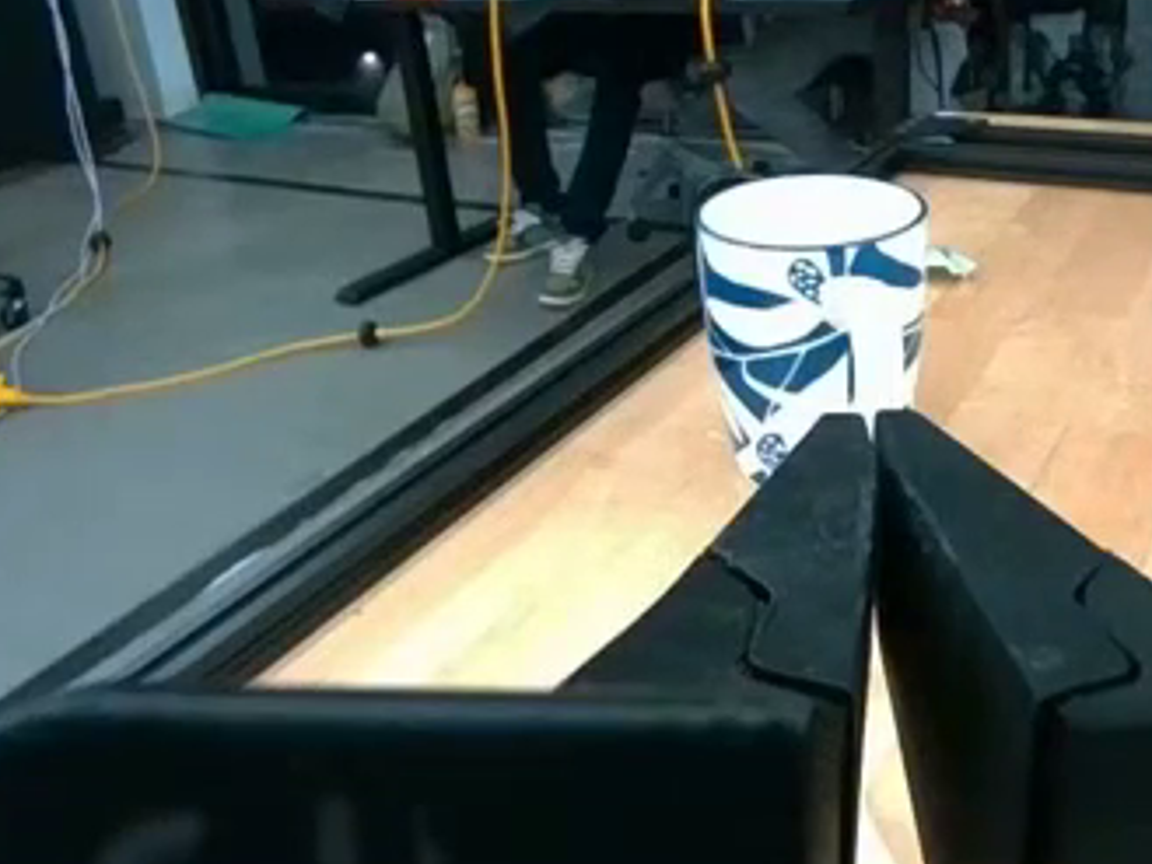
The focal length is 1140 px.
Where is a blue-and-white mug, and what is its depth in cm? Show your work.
Location: (842, 327)
Opposite edges: (709, 327), (919, 327)
Span in the image = 919 − 709 = 210 px
Physical span ≈ 7.6 cm
Distance = focal length × physical span / span in the image = 1140 × 7.6 / 210 = 41.3 cm
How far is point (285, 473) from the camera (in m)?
2.202
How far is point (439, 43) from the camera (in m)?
3.598
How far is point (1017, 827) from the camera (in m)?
0.065
